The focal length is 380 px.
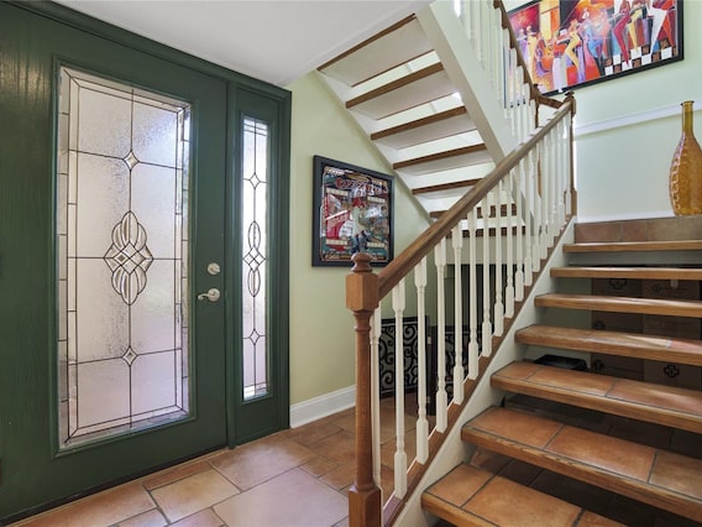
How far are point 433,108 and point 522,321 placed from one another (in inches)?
89.4

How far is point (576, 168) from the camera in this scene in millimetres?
3191

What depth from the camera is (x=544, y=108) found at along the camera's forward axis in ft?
10.9

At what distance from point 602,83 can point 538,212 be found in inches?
71.5

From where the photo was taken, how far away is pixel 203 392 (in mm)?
2095

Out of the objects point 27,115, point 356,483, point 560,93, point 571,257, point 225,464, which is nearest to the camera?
point 356,483

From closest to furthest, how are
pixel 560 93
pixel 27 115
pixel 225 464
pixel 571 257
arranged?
1. pixel 27 115
2. pixel 225 464
3. pixel 571 257
4. pixel 560 93

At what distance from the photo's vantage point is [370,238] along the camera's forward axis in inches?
115

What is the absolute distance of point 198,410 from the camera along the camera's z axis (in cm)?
208

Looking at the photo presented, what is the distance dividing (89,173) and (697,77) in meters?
3.89

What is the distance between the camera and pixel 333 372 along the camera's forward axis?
2710mm

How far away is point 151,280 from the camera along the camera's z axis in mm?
1959

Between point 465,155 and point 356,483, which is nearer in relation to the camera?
point 356,483

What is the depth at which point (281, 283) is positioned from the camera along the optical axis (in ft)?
7.87

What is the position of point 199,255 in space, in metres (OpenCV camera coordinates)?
(-0.81, -0.04, 2.09)

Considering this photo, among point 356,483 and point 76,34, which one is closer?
point 356,483

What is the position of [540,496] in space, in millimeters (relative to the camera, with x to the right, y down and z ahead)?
(656, 804, 1278)

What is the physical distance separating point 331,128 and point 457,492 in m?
2.32

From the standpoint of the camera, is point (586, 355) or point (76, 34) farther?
point (586, 355)

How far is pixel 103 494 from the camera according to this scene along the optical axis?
1768 mm

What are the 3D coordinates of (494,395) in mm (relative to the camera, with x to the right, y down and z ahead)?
(674, 614, 1738)

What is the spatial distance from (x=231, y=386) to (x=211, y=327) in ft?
1.20

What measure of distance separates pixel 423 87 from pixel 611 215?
193 cm
